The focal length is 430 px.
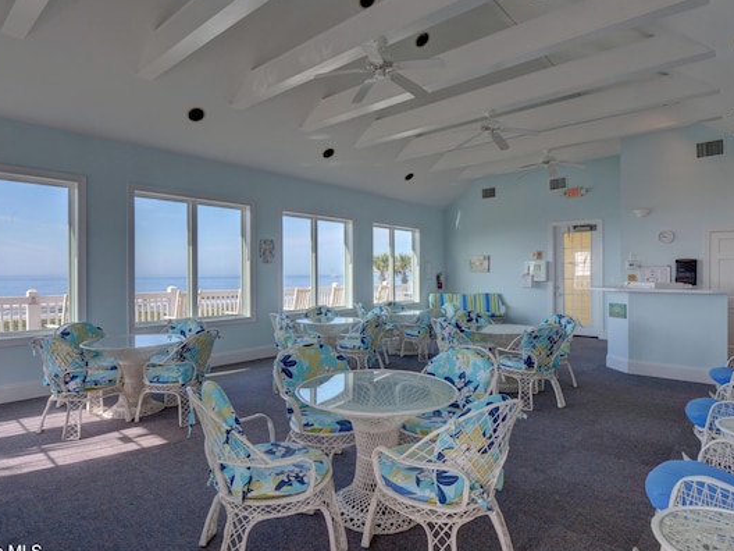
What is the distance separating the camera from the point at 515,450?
133 inches

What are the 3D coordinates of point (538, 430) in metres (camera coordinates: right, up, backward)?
(1.52, -1.38, -3.79)

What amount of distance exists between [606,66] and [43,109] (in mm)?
6046

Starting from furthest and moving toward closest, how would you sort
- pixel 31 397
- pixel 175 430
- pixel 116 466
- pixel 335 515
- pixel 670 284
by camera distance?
1. pixel 670 284
2. pixel 31 397
3. pixel 175 430
4. pixel 116 466
5. pixel 335 515

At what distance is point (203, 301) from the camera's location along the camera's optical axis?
21.0ft

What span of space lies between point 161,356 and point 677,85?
664cm

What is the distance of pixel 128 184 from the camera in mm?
5490

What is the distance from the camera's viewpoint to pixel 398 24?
3687 mm

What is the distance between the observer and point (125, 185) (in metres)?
5.47

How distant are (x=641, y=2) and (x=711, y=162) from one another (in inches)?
166

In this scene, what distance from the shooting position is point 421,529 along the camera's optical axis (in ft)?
7.59

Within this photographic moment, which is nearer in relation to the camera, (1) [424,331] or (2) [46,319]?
(2) [46,319]

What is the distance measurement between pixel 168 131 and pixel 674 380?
721 cm

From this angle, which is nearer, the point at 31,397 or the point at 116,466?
the point at 116,466

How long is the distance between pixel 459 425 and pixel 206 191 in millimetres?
5666

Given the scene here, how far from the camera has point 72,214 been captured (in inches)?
200

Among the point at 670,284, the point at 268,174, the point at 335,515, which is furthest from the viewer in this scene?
the point at 268,174

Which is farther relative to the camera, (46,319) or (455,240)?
(455,240)

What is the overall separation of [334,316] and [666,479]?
528 centimetres

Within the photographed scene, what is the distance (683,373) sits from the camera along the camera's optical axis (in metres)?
5.47

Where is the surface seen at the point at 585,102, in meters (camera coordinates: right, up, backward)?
(2.99, 2.37, -5.93)

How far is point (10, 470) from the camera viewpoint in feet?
9.73

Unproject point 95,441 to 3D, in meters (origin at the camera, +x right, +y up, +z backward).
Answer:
(-2.28, -1.40, -3.52)
